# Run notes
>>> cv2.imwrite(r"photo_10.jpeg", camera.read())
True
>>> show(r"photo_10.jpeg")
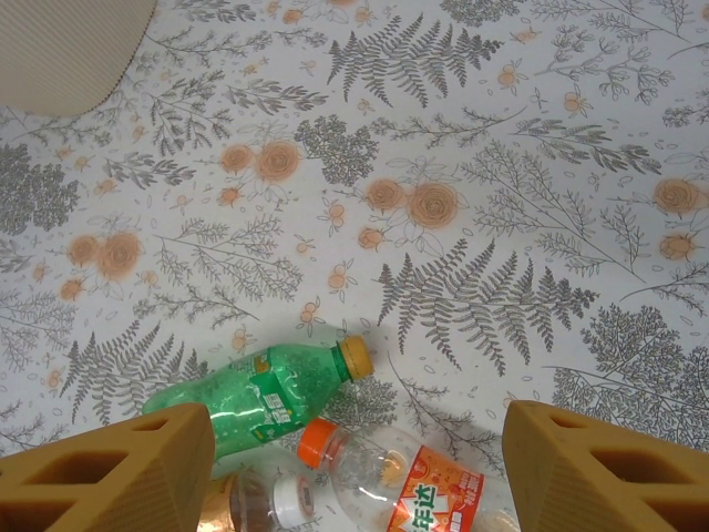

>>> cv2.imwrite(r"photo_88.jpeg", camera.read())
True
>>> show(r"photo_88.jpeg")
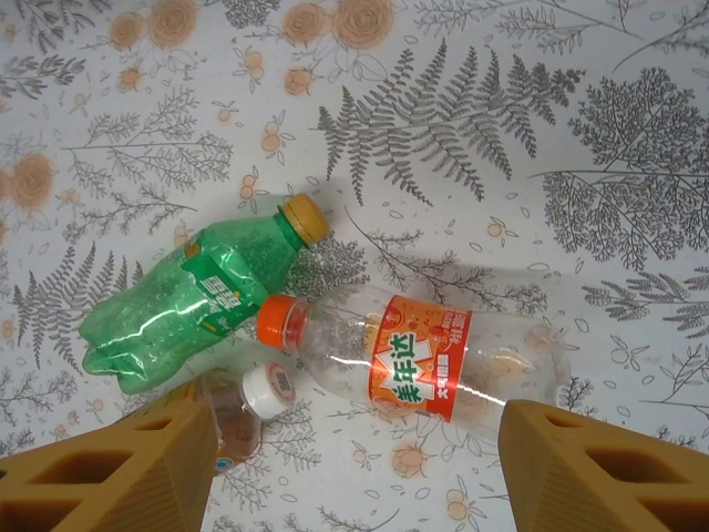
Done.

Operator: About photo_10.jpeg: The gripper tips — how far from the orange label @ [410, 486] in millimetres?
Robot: 183 millimetres.
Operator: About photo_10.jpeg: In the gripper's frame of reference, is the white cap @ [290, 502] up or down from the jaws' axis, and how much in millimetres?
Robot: 186 millimetres down.
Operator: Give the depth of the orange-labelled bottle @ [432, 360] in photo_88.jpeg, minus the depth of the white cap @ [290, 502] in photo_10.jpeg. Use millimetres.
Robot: -76 millimetres.
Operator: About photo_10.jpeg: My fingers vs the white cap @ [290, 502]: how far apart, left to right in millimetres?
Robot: 42 millimetres left.
